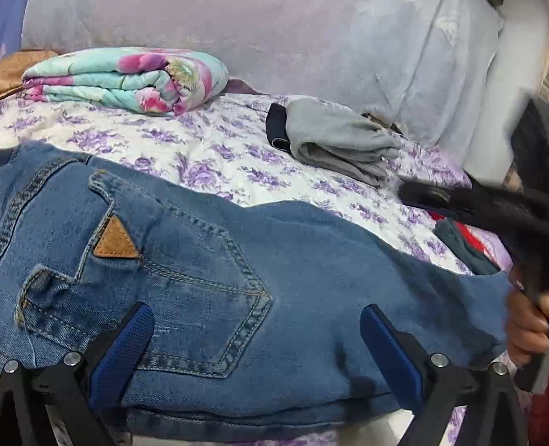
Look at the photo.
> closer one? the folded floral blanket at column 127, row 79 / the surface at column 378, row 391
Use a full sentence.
Measured from the camera, the closer of the folded floral blanket at column 127, row 79 and the surface at column 378, row 391 is the surface at column 378, row 391.
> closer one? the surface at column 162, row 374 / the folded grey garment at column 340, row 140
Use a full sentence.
Measured from the camera, the closer of the surface at column 162, row 374 and the folded grey garment at column 340, row 140 is the surface at column 162, row 374.
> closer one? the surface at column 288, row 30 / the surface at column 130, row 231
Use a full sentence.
Measured from the camera, the closer of the surface at column 288, row 30 and the surface at column 130, row 231 is the surface at column 130, row 231.
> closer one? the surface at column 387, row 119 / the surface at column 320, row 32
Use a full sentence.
Measured from the camera, the closer of the surface at column 387, row 119 and the surface at column 320, row 32 is the surface at column 320, row 32.
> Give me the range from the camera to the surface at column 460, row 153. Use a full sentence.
The distance between the lens and the surface at column 460, row 153 is 0.869 m.
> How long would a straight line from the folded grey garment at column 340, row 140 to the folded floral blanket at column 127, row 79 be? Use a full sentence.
The folded grey garment at column 340, row 140 and the folded floral blanket at column 127, row 79 are 0.406 m apart.
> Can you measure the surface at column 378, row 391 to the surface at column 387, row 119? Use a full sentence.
The segment joining the surface at column 378, row 391 and the surface at column 387, row 119 has a length of 0.878 m.
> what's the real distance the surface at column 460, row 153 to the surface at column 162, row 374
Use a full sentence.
Between the surface at column 460, row 153 and the surface at column 162, row 374, the distance is 1.239 m.
